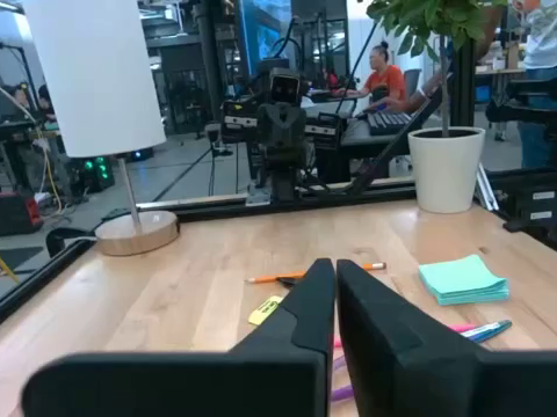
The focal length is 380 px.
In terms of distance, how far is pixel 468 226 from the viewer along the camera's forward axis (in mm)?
590

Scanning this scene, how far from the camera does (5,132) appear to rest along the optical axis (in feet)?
13.053

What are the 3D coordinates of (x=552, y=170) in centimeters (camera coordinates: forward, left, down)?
(75.9, -58.3, -8.0)

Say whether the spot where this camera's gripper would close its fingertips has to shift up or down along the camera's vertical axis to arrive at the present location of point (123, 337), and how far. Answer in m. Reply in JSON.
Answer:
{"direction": "down", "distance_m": 0.122}

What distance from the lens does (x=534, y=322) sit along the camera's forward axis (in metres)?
0.351

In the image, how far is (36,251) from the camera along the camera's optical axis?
10.453 ft

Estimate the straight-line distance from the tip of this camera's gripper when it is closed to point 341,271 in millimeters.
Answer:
14

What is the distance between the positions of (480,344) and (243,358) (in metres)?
0.372

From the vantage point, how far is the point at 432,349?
5.7cm

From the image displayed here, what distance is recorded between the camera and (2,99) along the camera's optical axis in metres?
4.151

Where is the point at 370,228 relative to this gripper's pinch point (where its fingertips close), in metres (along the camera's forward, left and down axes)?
(0.518, -0.139, 0.014)

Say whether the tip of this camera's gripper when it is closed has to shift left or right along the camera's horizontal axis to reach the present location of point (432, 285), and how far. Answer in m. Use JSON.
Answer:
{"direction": "right", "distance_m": 0.158}

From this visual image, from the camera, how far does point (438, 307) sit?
0.397m

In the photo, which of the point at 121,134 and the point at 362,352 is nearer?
the point at 362,352

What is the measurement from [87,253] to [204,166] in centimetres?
392.3

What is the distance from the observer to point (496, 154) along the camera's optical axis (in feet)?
13.153

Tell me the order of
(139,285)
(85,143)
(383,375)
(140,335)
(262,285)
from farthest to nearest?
(85,143) → (139,285) → (262,285) → (140,335) → (383,375)

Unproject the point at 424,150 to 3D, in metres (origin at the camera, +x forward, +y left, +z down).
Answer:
(0.632, -0.251, -0.101)

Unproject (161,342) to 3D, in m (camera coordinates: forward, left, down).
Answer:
(0.401, 0.122, 0.141)

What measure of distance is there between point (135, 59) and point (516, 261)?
24.35 inches

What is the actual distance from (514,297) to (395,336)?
0.417 m

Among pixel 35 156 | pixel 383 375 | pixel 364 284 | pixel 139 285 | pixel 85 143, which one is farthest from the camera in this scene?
pixel 35 156

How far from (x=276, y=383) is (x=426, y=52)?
66.4 centimetres

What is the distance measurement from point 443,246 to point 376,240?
3.94 inches

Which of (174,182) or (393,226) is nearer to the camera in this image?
(393,226)

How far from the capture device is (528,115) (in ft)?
2.325

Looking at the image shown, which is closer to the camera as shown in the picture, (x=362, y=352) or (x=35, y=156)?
(x=362, y=352)
